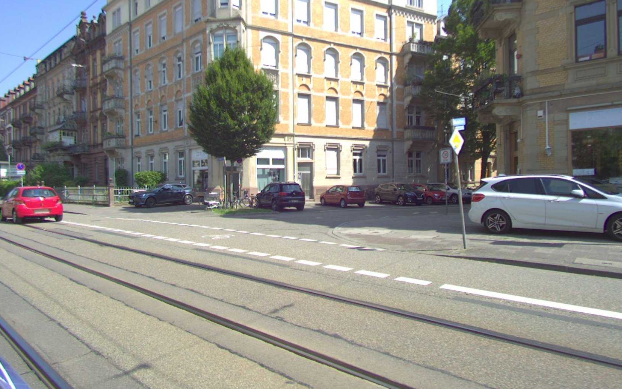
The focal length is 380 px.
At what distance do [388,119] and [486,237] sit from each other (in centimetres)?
2459

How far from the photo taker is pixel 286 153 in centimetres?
2857

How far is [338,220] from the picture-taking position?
16.3 meters

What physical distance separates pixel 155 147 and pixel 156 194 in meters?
10.2

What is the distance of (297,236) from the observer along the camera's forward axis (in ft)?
36.7

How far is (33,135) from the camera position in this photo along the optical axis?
173ft

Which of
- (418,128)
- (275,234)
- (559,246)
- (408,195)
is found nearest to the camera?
(559,246)

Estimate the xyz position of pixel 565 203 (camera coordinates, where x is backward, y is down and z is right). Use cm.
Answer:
(-941, 21, 622)

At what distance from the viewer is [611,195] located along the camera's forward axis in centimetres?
895

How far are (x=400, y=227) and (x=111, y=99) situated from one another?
33.7 m

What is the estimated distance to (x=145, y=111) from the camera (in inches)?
1330

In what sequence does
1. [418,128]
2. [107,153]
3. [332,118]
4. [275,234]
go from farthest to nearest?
1. [107,153]
2. [418,128]
3. [332,118]
4. [275,234]

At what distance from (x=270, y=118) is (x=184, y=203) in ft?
30.5

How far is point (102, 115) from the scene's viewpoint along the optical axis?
39.9 metres

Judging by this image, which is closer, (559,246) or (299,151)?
(559,246)

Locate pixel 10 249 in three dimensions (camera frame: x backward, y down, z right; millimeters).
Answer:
(-8779, 1275, -7136)

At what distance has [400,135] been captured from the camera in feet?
111

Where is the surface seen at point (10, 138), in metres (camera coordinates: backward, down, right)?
(-65.96, -9.73, -54.04)

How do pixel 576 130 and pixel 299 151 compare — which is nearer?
pixel 576 130

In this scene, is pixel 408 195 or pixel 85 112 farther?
pixel 85 112

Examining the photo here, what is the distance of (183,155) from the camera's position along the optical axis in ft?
114

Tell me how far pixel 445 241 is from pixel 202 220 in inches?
429

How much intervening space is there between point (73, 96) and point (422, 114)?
134 ft
